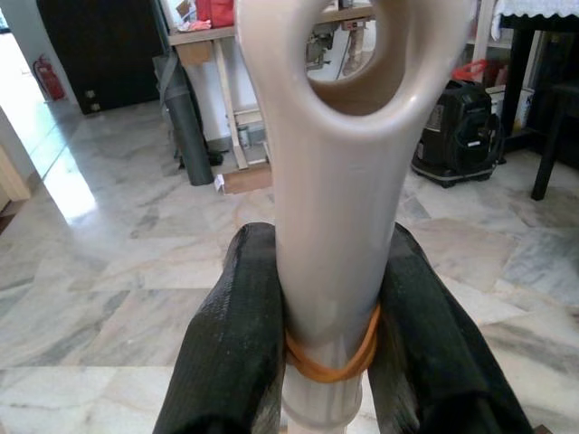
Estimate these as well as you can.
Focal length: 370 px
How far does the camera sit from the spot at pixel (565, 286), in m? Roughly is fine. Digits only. 1.10
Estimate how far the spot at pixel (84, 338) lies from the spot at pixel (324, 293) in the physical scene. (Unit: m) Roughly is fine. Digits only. 1.29
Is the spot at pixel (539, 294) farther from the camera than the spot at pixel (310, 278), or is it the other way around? spot at pixel (539, 294)
